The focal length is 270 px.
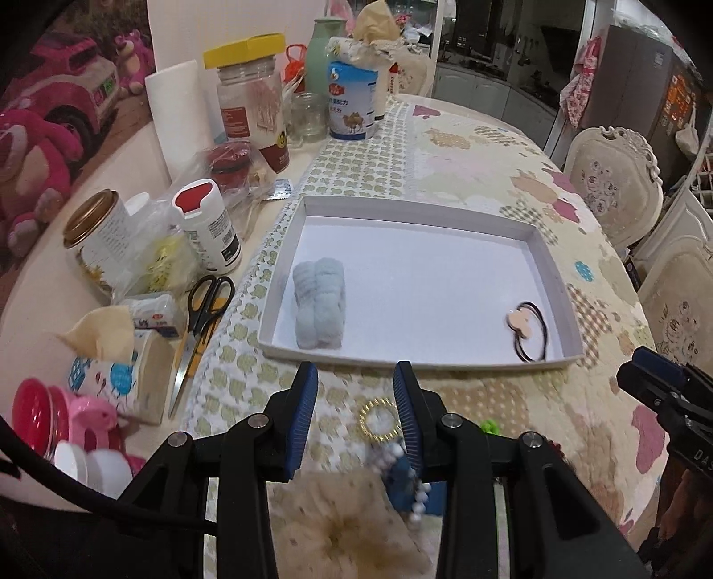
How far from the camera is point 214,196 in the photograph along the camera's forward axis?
9.22 inches

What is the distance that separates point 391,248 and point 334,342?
0.469 feet

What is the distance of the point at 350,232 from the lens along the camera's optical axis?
339mm

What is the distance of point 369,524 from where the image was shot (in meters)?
0.140

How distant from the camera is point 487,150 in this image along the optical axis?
21.01 inches

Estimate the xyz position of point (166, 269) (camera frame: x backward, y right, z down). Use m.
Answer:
(-0.252, -0.213, -0.034)

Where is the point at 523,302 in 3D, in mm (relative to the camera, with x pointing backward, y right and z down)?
(-280, 196, 4)

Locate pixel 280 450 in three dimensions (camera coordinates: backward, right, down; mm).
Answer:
(-68, -22, 43)

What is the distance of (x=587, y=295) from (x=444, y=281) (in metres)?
0.246

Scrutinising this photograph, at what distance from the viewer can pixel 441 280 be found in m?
0.301

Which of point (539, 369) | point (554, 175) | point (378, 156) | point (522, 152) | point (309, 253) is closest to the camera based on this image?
point (539, 369)

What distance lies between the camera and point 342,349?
252 millimetres

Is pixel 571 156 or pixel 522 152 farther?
pixel 571 156

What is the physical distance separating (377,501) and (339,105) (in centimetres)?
60.2

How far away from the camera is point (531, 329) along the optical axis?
0.268m

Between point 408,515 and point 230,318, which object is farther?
point 230,318

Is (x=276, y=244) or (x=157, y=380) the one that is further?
(x=276, y=244)

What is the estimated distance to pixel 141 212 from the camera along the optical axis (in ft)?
0.717

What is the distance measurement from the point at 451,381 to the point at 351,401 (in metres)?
0.095

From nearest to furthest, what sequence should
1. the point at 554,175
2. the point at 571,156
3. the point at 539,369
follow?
the point at 539,369 → the point at 554,175 → the point at 571,156

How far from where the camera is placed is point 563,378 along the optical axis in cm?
23.6

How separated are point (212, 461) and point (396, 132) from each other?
659mm

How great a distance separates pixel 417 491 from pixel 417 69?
1673 millimetres
